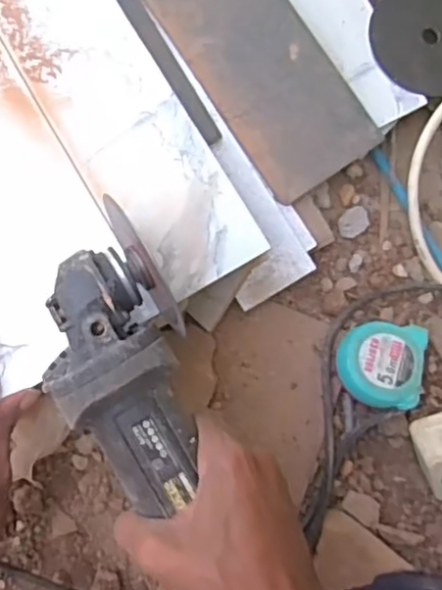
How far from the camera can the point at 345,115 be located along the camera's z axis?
1.749ft

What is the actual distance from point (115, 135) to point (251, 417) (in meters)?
0.25

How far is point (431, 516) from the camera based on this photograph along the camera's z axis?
53.1 cm

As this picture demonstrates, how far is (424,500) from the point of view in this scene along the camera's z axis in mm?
535

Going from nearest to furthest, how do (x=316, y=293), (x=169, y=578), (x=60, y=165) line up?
(x=169, y=578) < (x=60, y=165) < (x=316, y=293)

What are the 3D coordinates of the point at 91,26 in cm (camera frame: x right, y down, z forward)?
(-9.8, -20.3, 46.8)

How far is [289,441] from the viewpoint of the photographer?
0.54 metres

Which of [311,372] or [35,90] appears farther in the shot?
[311,372]

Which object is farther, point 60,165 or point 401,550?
point 401,550

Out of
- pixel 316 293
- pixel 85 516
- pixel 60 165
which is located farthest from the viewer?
pixel 316 293

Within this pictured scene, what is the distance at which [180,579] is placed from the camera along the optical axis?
0.35m

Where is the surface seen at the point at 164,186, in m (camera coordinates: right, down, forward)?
(-0.042, -0.078, 0.455)

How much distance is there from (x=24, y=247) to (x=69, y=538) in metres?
0.24

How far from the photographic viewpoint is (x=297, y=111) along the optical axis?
533 mm

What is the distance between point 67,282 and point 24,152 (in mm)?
138

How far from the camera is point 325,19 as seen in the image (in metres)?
0.55

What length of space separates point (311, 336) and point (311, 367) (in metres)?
0.03

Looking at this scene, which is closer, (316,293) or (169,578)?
(169,578)

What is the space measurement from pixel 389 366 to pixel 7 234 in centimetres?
30.5

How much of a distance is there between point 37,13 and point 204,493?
364mm

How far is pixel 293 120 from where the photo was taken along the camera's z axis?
1.752ft

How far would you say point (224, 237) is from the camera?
1.492 feet

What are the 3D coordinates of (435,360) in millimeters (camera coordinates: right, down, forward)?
(178, 54, 561)
